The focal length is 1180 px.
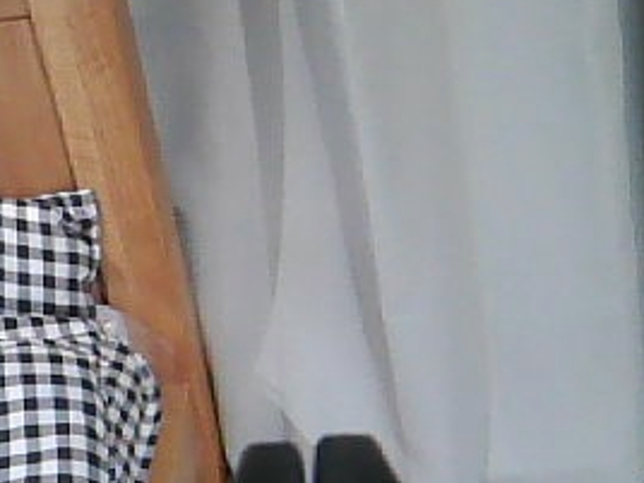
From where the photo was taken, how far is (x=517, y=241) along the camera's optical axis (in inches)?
42.19

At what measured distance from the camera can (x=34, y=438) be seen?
2.596 ft

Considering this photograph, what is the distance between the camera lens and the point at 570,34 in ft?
3.27

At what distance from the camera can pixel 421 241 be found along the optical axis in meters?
1.05

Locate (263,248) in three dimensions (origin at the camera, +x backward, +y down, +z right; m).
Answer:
(-1.091, 0.007, -0.054)

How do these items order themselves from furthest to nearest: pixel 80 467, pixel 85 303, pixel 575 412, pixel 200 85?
1. pixel 575 412
2. pixel 200 85
3. pixel 85 303
4. pixel 80 467

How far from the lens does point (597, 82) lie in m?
1.01

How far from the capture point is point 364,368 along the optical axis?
1.10 m

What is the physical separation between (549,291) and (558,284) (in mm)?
11

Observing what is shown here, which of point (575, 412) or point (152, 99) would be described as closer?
point (152, 99)

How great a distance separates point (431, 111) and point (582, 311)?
238 millimetres

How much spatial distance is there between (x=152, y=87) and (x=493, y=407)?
435 mm

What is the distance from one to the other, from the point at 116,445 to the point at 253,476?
2.534 ft

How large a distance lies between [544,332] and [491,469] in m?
0.15

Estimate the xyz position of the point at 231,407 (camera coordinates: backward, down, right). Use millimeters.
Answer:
(-1122, 156, -84)

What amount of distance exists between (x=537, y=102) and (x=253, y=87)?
0.25 metres

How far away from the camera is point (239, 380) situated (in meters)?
1.12

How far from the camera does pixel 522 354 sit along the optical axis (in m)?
1.11

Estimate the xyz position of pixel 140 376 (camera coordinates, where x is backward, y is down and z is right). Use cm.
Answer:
(-96.0, 10.9, -14.6)

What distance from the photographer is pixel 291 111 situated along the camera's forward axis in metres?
1.04

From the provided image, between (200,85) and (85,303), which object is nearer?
(85,303)

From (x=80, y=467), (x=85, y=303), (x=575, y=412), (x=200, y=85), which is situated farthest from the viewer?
(x=575, y=412)
